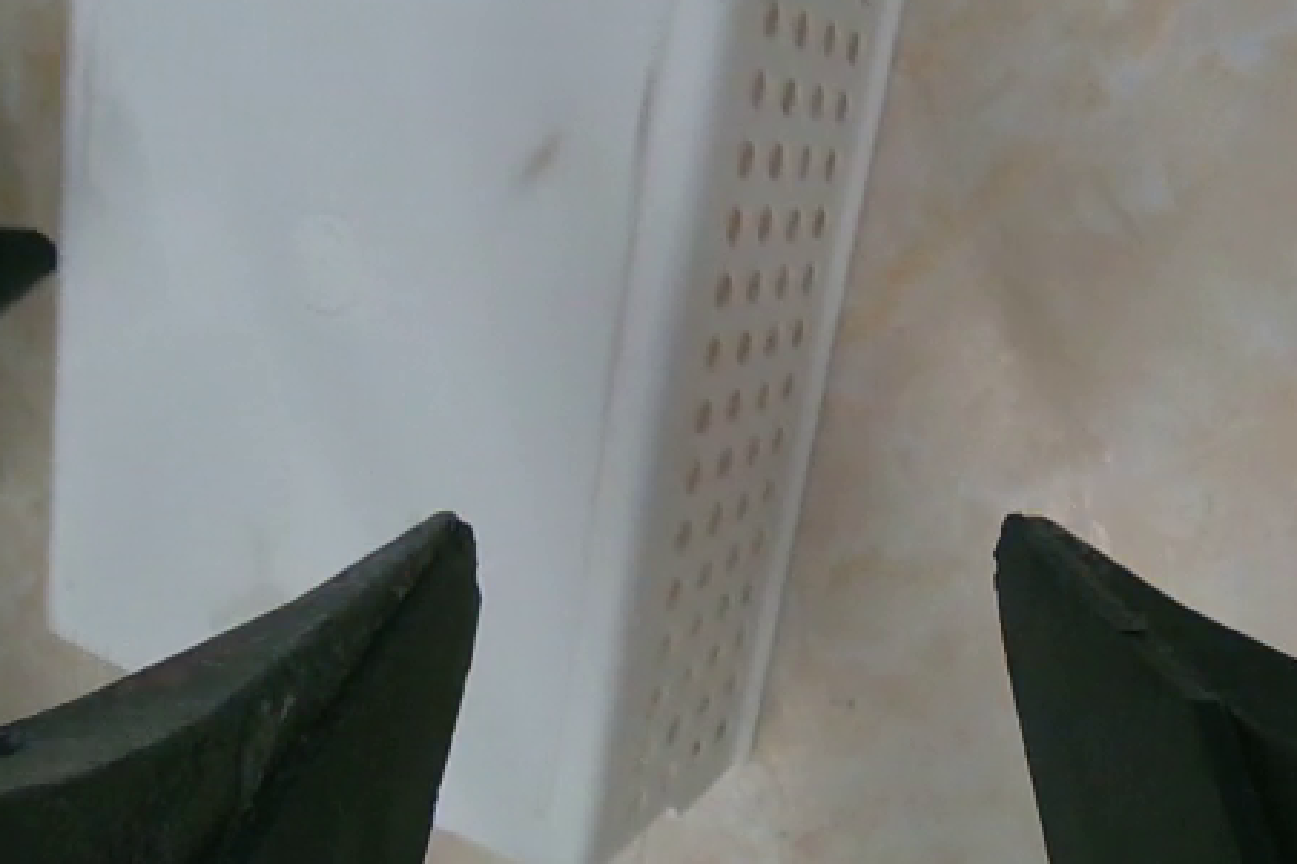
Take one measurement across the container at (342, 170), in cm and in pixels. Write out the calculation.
Actual size: about 21.2 cm
Opposite edges: (65, 258), (842, 290)
Size in the image = sqrt((842 - 65)^2 + (290 - 258)^2) = 778 px
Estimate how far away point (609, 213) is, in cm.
23.7
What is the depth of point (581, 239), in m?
0.241
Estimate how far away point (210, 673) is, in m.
0.090
